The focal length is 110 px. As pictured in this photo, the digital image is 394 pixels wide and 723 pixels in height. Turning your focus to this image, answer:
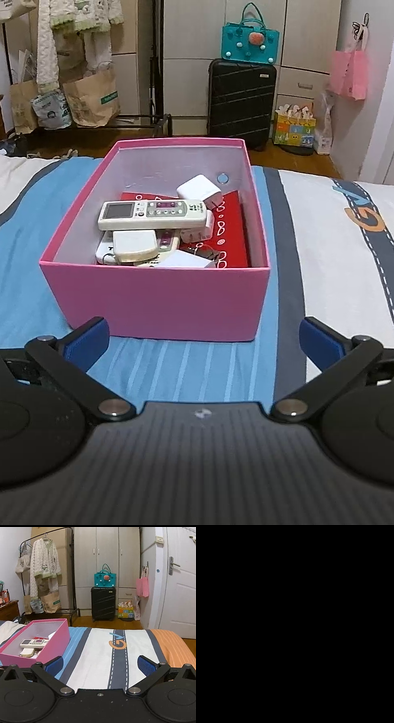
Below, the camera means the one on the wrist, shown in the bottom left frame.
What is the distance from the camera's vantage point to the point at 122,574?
169.1 centimetres

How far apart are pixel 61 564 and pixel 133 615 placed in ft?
4.833

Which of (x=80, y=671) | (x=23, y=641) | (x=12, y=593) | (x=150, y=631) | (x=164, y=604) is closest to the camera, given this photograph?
(x=80, y=671)

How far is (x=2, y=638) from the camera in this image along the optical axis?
1.850 feet

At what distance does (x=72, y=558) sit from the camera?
1675mm

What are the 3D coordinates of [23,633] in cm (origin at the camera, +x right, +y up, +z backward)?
(-34.5, -3.6, -45.3)

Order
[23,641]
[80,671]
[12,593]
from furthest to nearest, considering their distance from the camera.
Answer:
[12,593]
[23,641]
[80,671]

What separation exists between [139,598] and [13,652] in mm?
1803

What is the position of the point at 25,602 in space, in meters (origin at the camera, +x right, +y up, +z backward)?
(-1.243, 0.406, -1.677)

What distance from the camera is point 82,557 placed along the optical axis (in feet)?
5.177

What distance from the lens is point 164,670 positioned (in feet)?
0.236

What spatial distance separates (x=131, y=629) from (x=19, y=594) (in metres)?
1.920

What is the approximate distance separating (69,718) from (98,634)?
1.804 feet

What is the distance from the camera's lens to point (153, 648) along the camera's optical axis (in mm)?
452

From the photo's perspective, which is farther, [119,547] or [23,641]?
[119,547]

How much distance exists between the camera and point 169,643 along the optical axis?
1.515 ft

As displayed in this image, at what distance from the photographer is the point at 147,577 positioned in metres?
1.347

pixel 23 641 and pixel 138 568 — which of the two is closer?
pixel 23 641

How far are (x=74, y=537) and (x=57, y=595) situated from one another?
40.15 inches

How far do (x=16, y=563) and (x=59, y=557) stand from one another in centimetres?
77.2

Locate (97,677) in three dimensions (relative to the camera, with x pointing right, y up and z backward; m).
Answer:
(-0.003, -0.164, -0.336)

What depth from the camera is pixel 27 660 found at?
0.256 meters

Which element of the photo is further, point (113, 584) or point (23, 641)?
point (113, 584)
